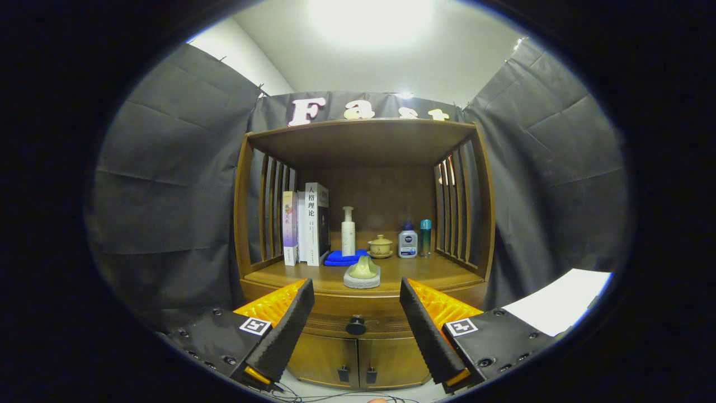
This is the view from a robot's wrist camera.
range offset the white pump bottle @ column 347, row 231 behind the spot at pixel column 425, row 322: 484 millimetres.
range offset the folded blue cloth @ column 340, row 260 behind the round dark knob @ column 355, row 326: 231 millimetres.
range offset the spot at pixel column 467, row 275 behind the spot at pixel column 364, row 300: 44 millimetres.
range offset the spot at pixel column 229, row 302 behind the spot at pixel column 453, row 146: 217 millimetres.
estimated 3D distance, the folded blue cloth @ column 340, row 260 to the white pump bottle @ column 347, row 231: 112 millimetres.
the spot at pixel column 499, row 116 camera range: 875 millimetres.
